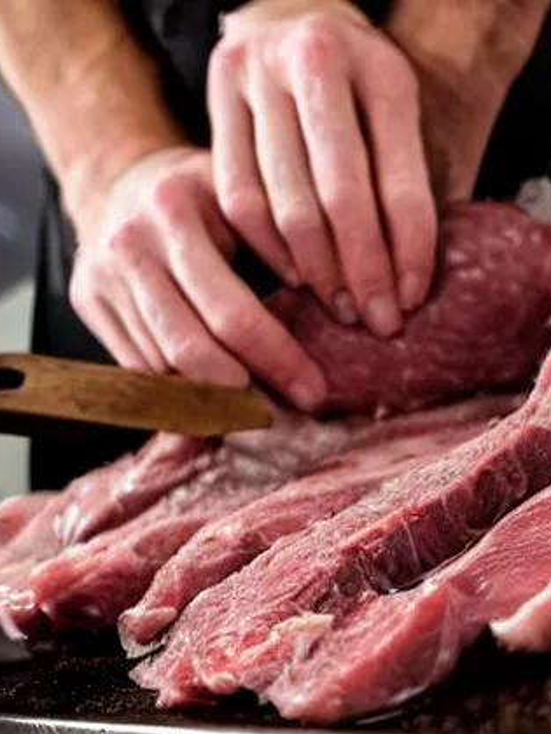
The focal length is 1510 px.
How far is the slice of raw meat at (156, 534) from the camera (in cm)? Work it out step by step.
Endpoints: (51, 628), (358, 421)
Physical size ≈ 13.0 cm
Apparent size = √((358 − 51)² + (628 − 421)²) = 370 px
Distance = focal length × physical size / apparent size = 1510 × 13.0 / 370 = 53.1 cm
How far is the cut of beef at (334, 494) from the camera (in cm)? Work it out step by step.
Endpoints: (128, 655), (521, 394)
Physical size ≈ 15.0 cm
Apparent size = √((521 − 128)² + (655 − 394)²) = 472 px
Distance = focal length × physical size / apparent size = 1510 × 15.0 / 472 = 48.0 cm
